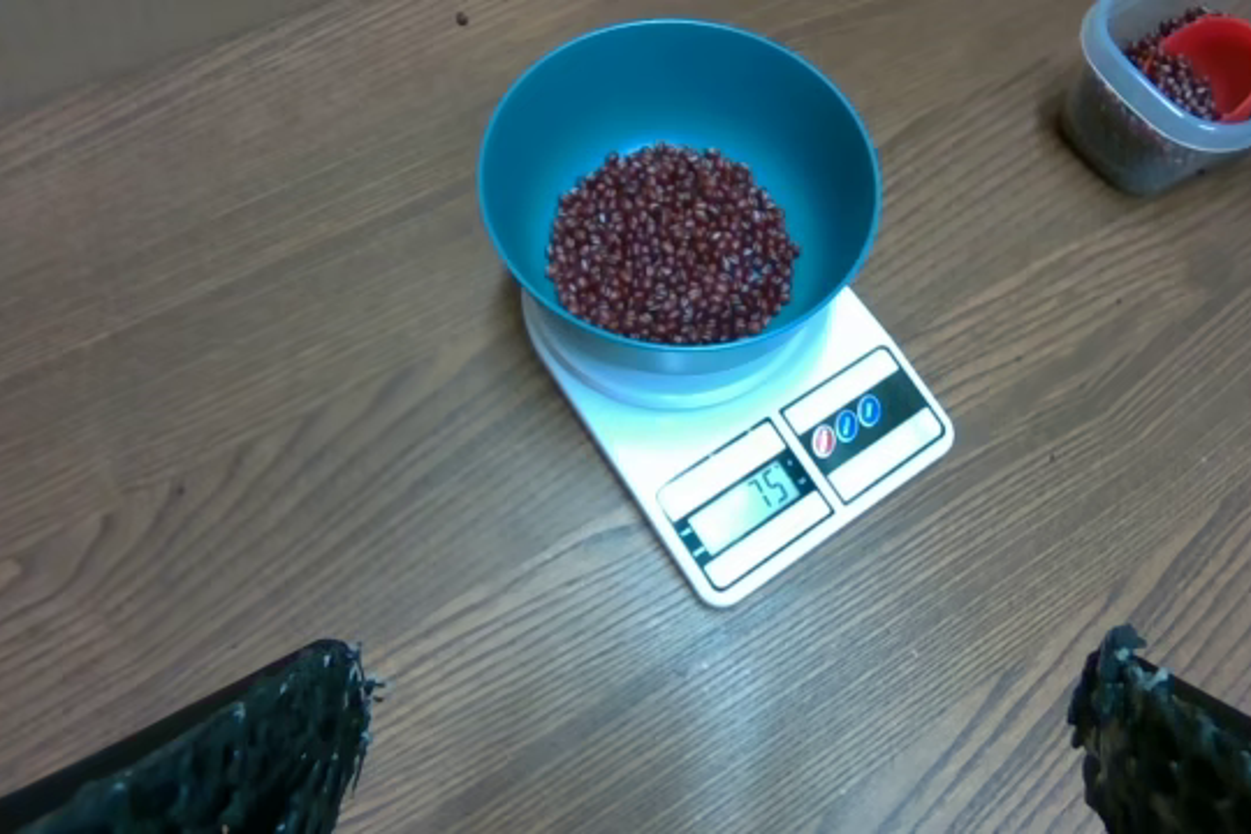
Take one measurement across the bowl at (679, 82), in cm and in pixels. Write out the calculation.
Actual span ≈ 16.2 cm
Edge pixels: (547, 56), (809, 318)
Span in the image = sqrt((809 - 547)^2 + (318 - 56)^2) = 371 px
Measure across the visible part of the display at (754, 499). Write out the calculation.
Actual span ≈ 5.0 cm
Edge pixels: (700, 537), (788, 476)
Span in the image = sqrt((788 - 700)^2 + (537 - 476)^2) = 107 px
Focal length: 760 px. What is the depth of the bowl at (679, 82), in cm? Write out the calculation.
Depth = focal length * actual span / span in the image = 760 * 16.2 / 371 = 33.2 cm
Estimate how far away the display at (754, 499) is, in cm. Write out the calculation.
Depth = focal length * actual span / span in the image = 760 * 5.0 / 107 = 35.5 cm
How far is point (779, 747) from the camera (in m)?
0.330
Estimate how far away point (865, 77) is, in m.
0.476
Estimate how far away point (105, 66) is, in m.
0.425
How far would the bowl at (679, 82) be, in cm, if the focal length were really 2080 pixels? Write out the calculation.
Depth = focal length * actual span / span in the image = 2080 * 16.2 / 371 = 90.8 cm
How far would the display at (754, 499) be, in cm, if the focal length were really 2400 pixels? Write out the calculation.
Depth = focal length * actual span / span in the image = 2400 * 5.0 / 107 = 112.1 cm
